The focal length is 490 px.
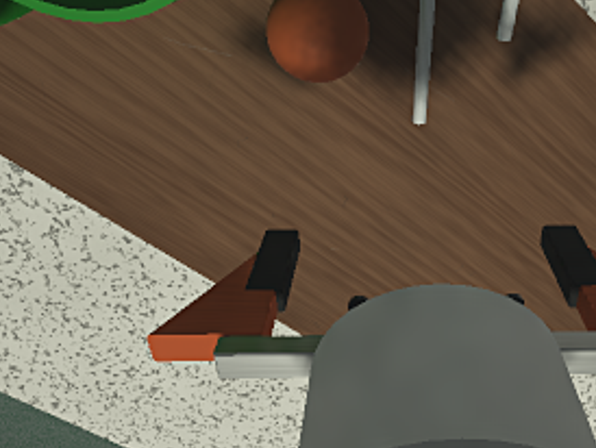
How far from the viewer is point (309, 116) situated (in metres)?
0.23

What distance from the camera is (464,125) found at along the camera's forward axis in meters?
0.22

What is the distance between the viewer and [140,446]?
0.40m

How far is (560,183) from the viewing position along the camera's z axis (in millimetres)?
227

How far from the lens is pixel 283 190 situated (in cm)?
25.5

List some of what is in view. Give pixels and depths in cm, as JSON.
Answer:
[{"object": "ball", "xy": [318, 29], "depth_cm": 16.7}]

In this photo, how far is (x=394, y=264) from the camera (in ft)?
0.89

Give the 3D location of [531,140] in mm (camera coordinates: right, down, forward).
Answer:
(113, -41, 216)

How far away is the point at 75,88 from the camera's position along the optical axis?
23.9 centimetres

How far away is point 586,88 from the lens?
197 mm
